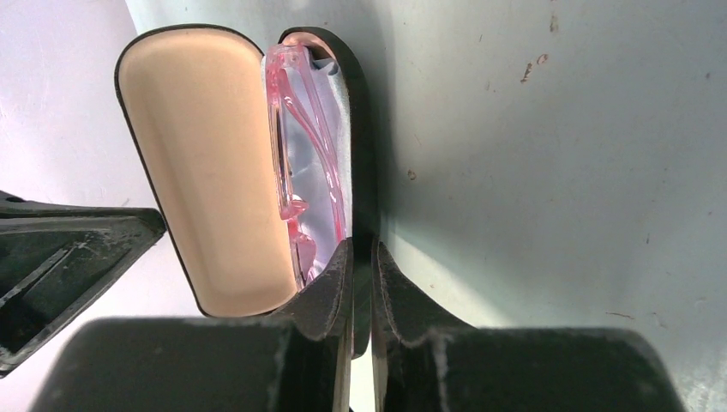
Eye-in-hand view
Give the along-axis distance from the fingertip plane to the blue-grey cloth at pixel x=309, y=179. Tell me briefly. Roughly 2.4 cm ahead of the tips.
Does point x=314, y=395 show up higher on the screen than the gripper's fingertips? No.
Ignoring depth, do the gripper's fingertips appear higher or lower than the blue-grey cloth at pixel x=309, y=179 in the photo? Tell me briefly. In the photo, the gripper's fingertips appear lower than the blue-grey cloth at pixel x=309, y=179.
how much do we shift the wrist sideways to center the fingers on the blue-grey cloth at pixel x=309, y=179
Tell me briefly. 2.2 cm to the left, roughly.
